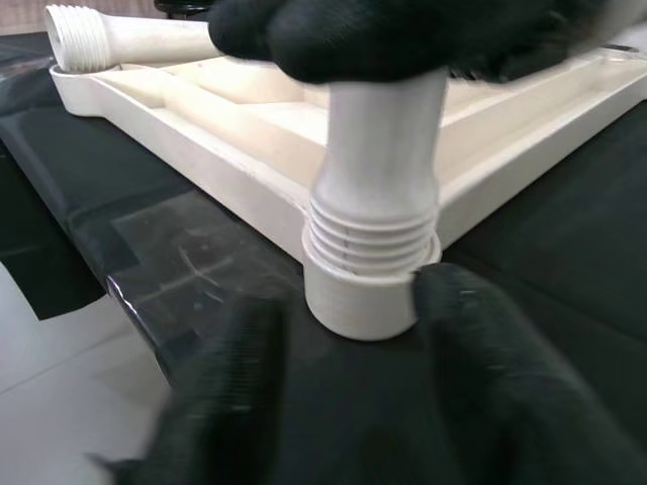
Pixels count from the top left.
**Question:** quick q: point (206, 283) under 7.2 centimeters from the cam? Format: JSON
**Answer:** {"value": false}

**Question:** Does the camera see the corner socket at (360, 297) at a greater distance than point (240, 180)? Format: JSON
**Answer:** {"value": false}

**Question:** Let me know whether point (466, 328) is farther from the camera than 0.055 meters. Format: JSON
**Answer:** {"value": true}

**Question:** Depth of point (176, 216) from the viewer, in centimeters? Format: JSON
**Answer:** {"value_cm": 20.6}

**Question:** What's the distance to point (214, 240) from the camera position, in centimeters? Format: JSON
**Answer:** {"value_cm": 19.0}

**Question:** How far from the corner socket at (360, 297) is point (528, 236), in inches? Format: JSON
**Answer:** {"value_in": 4.5}

